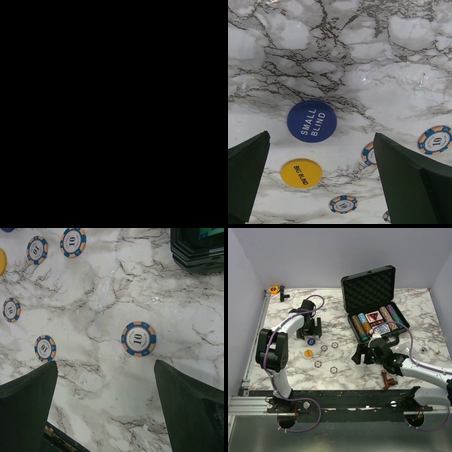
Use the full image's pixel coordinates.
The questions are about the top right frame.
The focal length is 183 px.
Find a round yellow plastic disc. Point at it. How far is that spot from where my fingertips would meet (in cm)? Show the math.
Where the fingertips would meet: pixel (321, 137), depth ≈ 14.9 cm
Round yellow plastic disc: pixel (301, 173), depth ≈ 21.1 cm
Forward = object depth - fingertip depth = 21.1 - 14.9 = 6.2 cm
Right of the fingertips ≈ -2.6 cm
Down from the fingertips ≈ 5.0 cm
Total distance = sqrt(forward^2 + right^2 + down^2) = sqrt(6.2^2 + (-2.6)^2 + 5.0^2) = 8.4 cm
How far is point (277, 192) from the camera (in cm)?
23.2
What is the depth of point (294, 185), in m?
0.221
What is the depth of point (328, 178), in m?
0.225
